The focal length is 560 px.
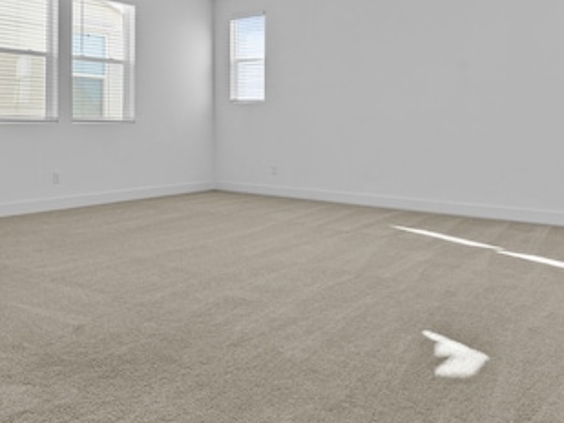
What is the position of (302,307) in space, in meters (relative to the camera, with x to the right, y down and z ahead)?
(0.09, 0.48, 2.98)

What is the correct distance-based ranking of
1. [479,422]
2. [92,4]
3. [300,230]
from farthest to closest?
[92,4]
[300,230]
[479,422]

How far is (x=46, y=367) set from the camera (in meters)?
2.12

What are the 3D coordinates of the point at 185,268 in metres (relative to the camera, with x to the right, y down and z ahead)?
(-0.64, 0.36, 3.65)

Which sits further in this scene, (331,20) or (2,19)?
(331,20)

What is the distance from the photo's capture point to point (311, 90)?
692 cm

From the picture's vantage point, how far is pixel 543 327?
9.26 feet

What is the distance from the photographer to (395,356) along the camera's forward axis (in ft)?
7.89

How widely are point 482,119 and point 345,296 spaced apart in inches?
134

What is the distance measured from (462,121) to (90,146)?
404 cm

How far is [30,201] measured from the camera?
5628 millimetres

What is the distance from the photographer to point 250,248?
4.29 m

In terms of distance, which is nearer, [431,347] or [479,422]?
[479,422]

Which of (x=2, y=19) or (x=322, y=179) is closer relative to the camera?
(x=2, y=19)

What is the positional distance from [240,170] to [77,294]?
189 inches

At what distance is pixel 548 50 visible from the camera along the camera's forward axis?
5384mm

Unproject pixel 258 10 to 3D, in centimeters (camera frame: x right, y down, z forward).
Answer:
(-32, -267, 721)

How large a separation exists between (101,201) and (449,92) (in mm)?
4022

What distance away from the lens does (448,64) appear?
593cm

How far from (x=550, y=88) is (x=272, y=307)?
3880mm

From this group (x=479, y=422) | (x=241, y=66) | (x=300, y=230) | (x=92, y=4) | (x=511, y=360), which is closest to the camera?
(x=479, y=422)

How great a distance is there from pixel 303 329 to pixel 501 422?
0.95 m

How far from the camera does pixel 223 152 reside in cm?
784
